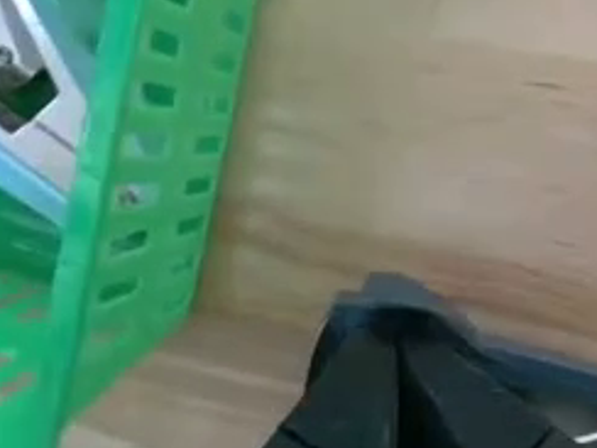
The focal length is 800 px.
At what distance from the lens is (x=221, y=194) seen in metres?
0.151

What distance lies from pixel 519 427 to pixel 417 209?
6.7 centimetres

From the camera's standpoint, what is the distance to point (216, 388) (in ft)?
0.509

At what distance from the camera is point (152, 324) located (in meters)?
0.133

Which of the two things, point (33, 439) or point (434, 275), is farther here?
point (434, 275)

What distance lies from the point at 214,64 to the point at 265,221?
0.111 feet

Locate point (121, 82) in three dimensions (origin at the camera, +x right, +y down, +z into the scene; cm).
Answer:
(-2.1, -1.7, 9.5)

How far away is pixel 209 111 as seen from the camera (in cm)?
13.1

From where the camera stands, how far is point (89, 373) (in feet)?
0.351

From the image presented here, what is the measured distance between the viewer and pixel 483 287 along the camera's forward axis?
0.134 metres

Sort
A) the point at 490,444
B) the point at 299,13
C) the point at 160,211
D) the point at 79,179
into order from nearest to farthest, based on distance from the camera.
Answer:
the point at 490,444 < the point at 79,179 < the point at 160,211 < the point at 299,13

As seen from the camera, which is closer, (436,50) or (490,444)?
(490,444)

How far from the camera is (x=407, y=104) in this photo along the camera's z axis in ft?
0.449

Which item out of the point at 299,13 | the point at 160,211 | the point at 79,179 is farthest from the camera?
the point at 299,13

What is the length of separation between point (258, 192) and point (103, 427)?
6.1 cm

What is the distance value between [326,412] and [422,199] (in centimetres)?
6.5

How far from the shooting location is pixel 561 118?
12.7 cm

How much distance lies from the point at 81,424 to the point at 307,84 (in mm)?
86

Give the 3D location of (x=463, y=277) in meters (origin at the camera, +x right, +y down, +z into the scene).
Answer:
(0.028, 0.009, 0.135)

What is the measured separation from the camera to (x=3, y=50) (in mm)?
142

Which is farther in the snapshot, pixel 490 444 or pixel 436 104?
pixel 436 104

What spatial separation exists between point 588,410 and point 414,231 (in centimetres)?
4.1

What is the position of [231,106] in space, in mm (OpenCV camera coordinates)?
(-12, -21, 144)
